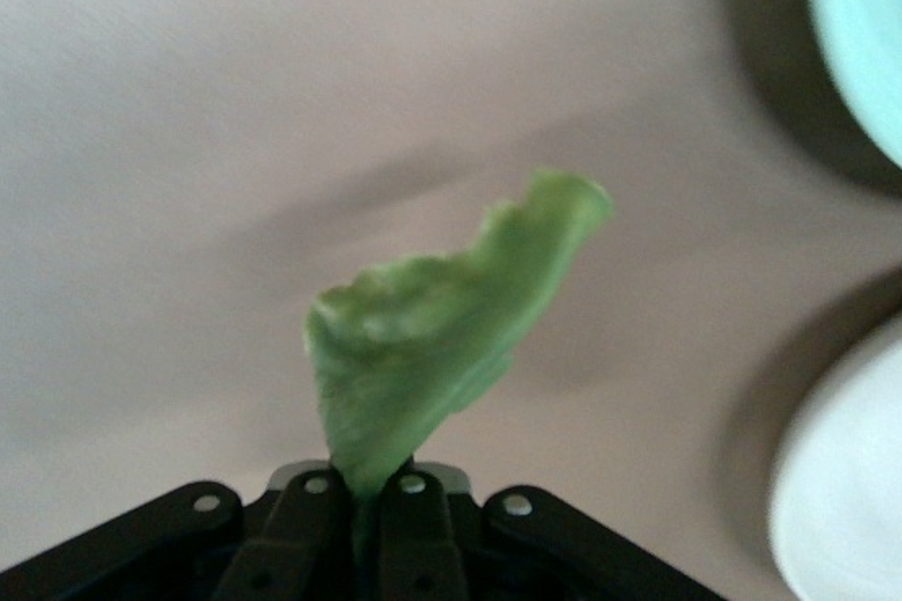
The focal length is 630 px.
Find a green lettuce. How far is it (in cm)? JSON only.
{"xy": [440, 334], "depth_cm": 12.0}
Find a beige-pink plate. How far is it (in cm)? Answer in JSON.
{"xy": [870, 486], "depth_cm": 25.3}
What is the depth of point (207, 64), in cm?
18.9
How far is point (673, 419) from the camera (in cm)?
24.6
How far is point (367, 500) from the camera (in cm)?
11.9
